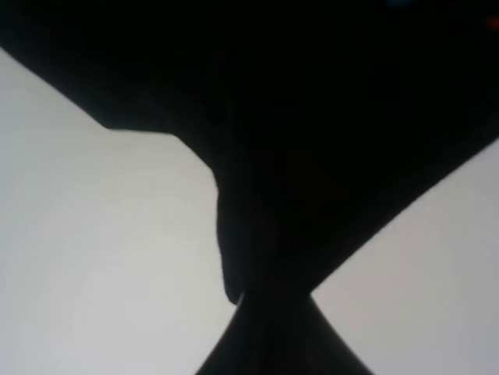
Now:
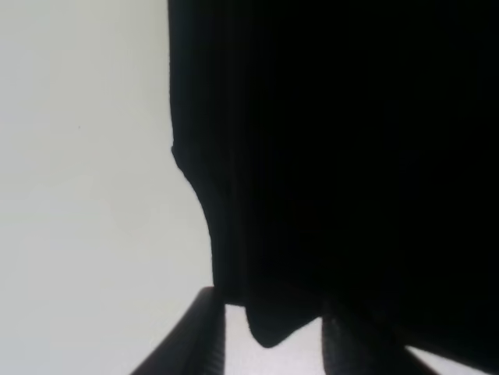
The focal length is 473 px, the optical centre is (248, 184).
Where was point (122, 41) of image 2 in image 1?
out of view
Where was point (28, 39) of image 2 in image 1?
out of view
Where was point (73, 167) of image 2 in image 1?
out of view
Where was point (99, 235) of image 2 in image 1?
out of view
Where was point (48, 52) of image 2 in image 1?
out of view
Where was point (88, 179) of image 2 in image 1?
out of view
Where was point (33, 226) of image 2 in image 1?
out of view
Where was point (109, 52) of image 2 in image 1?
out of view
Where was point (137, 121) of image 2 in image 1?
out of view
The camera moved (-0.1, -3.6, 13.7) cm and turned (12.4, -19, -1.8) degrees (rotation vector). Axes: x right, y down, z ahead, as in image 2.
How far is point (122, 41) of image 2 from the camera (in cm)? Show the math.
Match in image 1: out of view, so can't triangulate
Depth ≈ 15.7 cm
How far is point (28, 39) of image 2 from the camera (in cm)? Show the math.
Match in image 1: out of view, so can't triangulate
Depth ≈ 17.4 cm
